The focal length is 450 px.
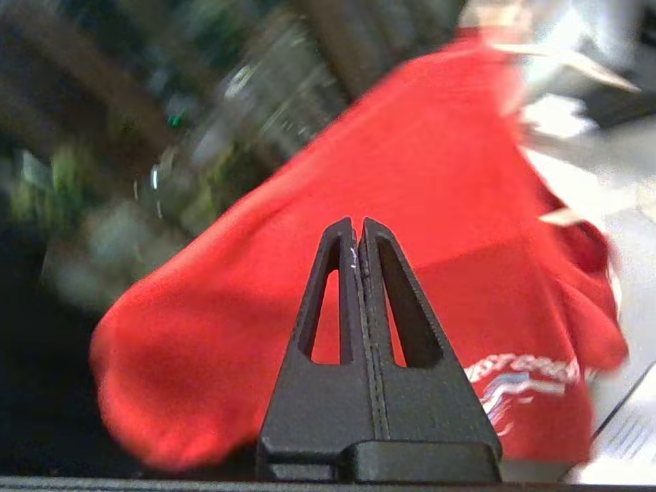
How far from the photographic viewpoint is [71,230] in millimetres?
817

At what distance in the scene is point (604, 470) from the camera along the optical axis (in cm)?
66.9

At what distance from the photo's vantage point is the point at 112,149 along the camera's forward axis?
0.817 m

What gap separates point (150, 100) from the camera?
2.716 ft

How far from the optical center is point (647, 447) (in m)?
0.654
